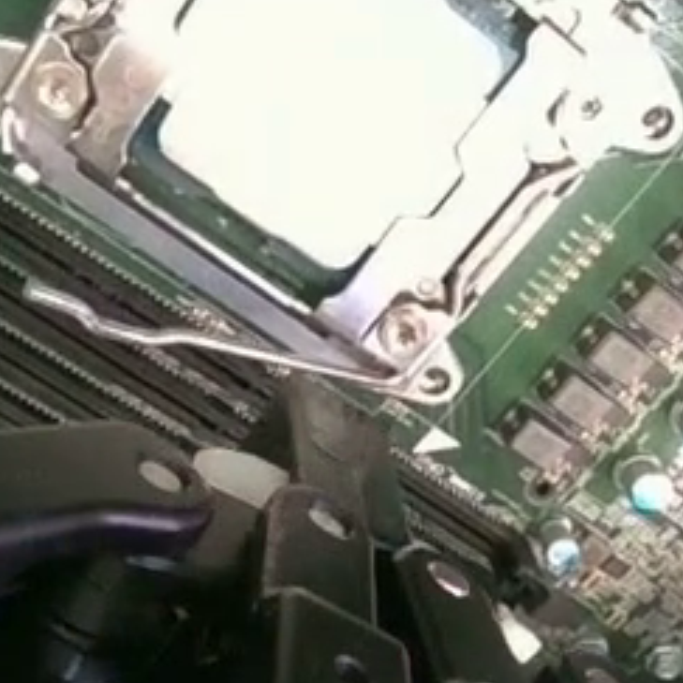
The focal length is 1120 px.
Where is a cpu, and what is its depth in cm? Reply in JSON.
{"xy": [327, 71], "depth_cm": 17.1}
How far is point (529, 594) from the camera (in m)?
0.21
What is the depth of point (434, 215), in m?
0.18
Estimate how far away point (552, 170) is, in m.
0.18
